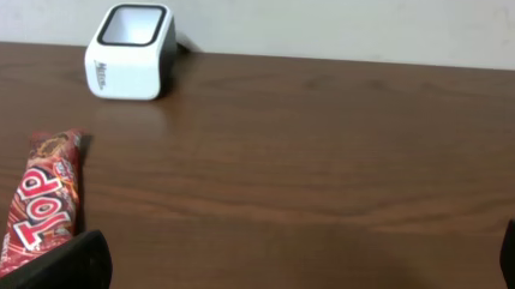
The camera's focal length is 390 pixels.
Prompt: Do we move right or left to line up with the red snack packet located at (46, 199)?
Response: left

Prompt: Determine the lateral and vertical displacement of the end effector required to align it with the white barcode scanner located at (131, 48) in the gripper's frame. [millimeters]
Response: 198 mm left; 42 mm down

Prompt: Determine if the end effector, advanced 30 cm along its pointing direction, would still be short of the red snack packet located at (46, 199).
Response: no

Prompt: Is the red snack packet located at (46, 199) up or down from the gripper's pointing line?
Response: down

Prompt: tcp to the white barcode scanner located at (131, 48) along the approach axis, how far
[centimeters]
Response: 37.7 cm

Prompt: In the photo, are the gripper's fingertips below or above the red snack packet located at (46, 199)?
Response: below

